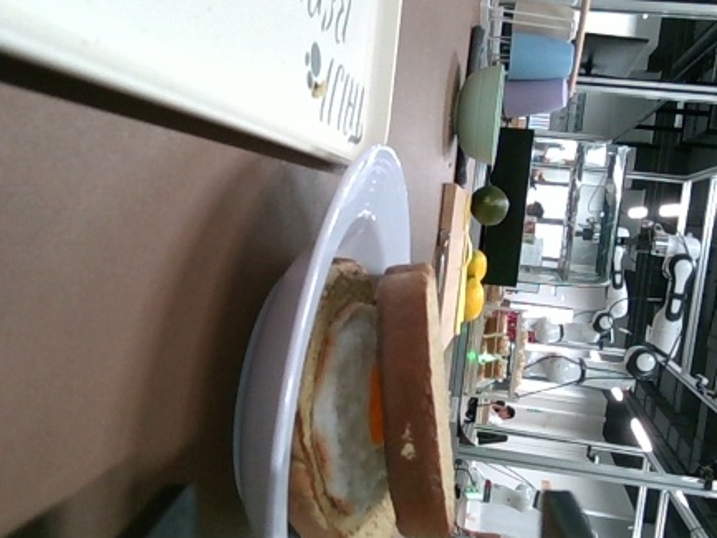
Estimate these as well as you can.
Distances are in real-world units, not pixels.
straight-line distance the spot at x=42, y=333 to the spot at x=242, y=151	101 mm
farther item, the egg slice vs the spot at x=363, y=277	The spot at x=363, y=277
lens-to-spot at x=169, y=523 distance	138 mm
